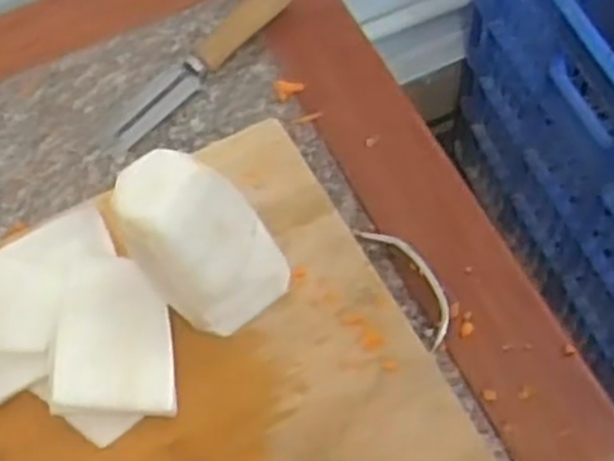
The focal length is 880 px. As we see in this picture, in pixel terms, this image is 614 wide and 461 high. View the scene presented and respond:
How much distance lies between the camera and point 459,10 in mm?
926

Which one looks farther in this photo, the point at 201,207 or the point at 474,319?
the point at 474,319

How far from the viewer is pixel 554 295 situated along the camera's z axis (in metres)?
0.94

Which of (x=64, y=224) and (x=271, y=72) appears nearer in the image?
(x=64, y=224)

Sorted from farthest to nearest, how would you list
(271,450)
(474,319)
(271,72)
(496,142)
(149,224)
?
(496,142) > (271,72) > (474,319) > (271,450) > (149,224)

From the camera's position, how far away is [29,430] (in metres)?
0.45

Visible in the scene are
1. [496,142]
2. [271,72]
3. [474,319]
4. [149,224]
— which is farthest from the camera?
[496,142]

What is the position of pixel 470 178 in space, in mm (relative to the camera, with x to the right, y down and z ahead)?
(195, -62, 1046)

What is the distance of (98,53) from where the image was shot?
60.6cm

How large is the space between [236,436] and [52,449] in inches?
3.59

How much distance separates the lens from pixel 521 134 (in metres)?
0.86

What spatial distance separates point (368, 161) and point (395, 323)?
121mm

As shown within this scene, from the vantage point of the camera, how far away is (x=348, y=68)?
0.57m

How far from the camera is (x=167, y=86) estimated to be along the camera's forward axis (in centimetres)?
57.7

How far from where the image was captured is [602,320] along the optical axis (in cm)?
83.5

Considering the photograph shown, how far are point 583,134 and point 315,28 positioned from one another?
25.4 cm

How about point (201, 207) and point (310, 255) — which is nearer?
point (201, 207)

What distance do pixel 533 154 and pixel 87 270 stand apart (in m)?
0.51

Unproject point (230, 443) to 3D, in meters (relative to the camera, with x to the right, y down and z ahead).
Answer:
(-0.038, 0.105, 0.438)

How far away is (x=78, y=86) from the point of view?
0.59m

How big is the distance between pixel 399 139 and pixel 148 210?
20.4 cm

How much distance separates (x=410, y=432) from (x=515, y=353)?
0.250 feet

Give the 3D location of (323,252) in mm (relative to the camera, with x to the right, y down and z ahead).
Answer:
(9, 12, 490)
